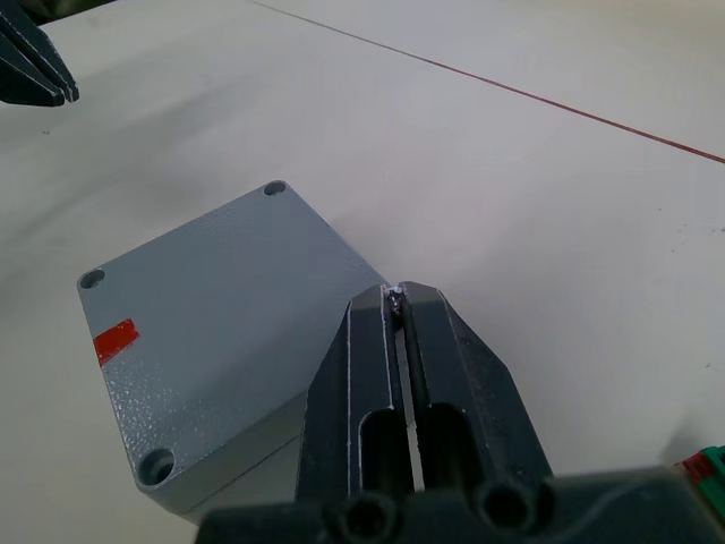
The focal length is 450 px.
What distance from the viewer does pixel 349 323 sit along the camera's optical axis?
0.091 meters

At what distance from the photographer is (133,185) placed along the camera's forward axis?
249 mm

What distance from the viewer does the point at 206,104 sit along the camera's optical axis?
1.019 ft

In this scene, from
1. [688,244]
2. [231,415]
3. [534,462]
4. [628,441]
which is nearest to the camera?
[534,462]

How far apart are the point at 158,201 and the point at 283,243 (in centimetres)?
14.3

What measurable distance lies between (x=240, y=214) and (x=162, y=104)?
8.78 inches

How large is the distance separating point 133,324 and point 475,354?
0.089 m

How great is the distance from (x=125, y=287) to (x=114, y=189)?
14.9 centimetres

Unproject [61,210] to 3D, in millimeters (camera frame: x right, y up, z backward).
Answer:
(-162, 32, -237)

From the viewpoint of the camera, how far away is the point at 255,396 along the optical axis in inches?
3.82

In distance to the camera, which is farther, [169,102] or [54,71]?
[169,102]

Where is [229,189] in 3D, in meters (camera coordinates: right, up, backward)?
(-0.073, 0.043, -0.243)

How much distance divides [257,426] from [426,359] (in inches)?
1.77

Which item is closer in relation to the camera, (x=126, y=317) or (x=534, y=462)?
(x=534, y=462)

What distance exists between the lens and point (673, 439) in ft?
0.448

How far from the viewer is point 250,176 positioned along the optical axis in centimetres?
25.0

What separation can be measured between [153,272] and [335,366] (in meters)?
0.077

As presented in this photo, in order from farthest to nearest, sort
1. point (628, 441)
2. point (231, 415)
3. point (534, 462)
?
1. point (628, 441)
2. point (231, 415)
3. point (534, 462)

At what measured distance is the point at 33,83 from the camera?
5.50 inches

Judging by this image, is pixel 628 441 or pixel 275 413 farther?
pixel 628 441

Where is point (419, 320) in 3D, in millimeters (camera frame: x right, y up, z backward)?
(10, -9, -82)

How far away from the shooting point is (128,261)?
13.2cm

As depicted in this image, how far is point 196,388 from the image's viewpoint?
0.100 metres
